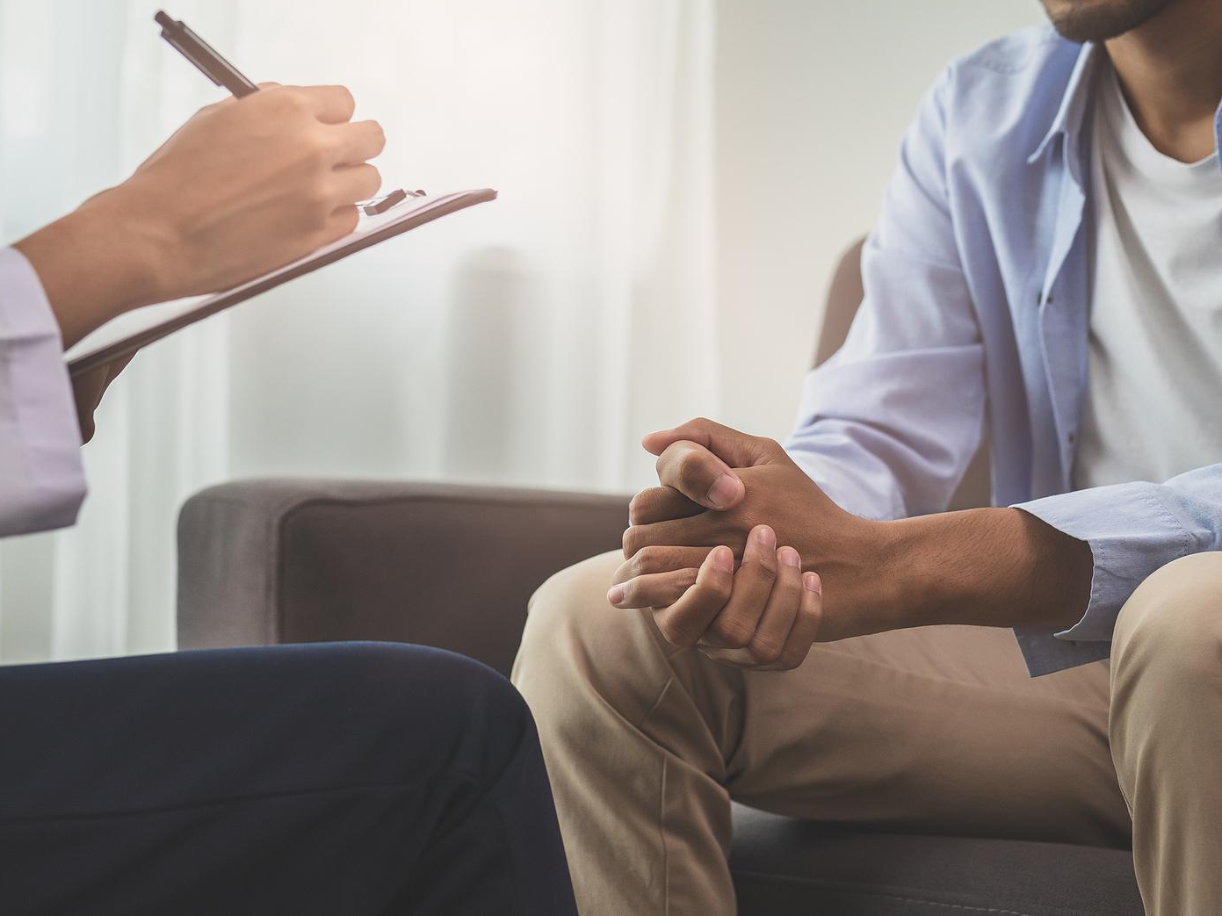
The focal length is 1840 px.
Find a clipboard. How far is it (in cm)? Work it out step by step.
Pixel: (203, 306)
Edges: (68, 361), (486, 189)
Span in the image = √((486 − 68)² + (361 − 189)²) = 452 px
Real span ≈ 24.5 cm
Depth = focal length × real span / span in the image = 1840 × 24.5 / 452 = 99.7 cm
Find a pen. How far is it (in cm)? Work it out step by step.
Pixel: (205, 56)
Edges: (156, 17), (249, 93)
Span in the image = √((249 − 156)² + (93 − 17)²) = 120 px
Real span ≈ 6.8 cm
Depth = focal length × real span / span in the image = 1840 × 6.8 / 120 = 104.3 cm
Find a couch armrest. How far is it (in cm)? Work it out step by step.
Pixel: (380, 559)
Edges: (182, 572), (617, 543)
Span in the image = √((617 − 182)² + (572 − 543)²) = 436 px
Real span ≈ 34.5 cm
Depth = focal length × real span / span in the image = 1840 × 34.5 / 436 = 145.6 cm
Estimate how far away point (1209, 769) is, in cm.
103.8
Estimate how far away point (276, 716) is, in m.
1.00
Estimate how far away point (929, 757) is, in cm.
127.6
